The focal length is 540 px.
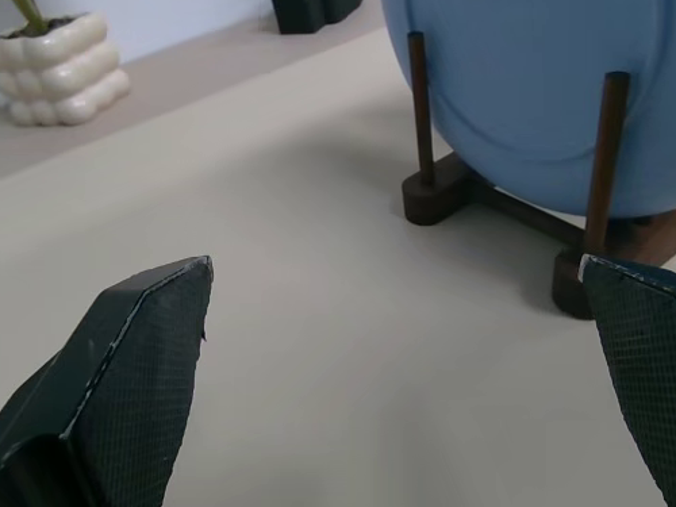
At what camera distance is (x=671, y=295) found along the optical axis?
7.5 cm

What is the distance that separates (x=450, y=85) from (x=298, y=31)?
41.2cm

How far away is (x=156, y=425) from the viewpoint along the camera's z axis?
7.5 centimetres

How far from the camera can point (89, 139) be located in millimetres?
457

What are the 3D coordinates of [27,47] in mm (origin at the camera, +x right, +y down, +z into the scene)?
(-271, -180, 461)

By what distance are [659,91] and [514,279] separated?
9.8 centimetres

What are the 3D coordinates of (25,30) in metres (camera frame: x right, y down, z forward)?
(-0.295, -0.210, 0.495)

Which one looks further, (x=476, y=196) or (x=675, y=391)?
(x=476, y=196)

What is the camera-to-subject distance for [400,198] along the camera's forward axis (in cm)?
30.0

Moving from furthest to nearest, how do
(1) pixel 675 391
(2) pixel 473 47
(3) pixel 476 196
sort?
(3) pixel 476 196
(2) pixel 473 47
(1) pixel 675 391

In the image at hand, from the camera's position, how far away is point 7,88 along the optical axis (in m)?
0.498

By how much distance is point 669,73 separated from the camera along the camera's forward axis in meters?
0.157

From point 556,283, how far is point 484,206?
8.0 centimetres

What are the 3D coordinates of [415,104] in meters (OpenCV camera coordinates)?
(0.037, -0.071, 0.252)

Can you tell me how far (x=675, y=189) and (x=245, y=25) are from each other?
1.960 ft

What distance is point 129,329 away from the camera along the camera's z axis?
0.226 ft

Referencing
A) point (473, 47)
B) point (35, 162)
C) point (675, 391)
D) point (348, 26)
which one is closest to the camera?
point (675, 391)

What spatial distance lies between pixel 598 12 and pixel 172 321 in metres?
0.160

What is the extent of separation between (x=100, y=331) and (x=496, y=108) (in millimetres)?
194

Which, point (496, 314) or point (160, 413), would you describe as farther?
point (496, 314)

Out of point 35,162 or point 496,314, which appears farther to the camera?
point 35,162

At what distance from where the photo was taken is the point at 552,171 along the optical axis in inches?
8.40

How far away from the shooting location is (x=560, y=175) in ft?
0.692
